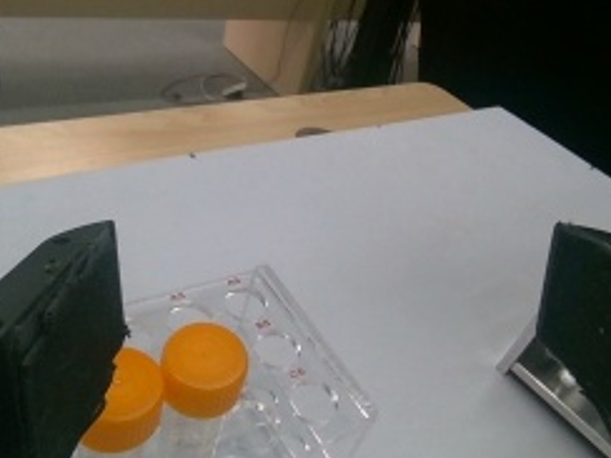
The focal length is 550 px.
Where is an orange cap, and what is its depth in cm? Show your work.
Pixel: (204, 356)
Edges: (204, 324), (204, 416)
Span in the image = 416 − 324 = 92 px
Actual span ≈ 2.2 cm
Depth = focal length × actual span / span in the image = 550 × 2.2 / 92 = 13.2 cm
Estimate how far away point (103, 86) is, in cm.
188.2
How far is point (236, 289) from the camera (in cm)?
21.9
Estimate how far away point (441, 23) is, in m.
1.444
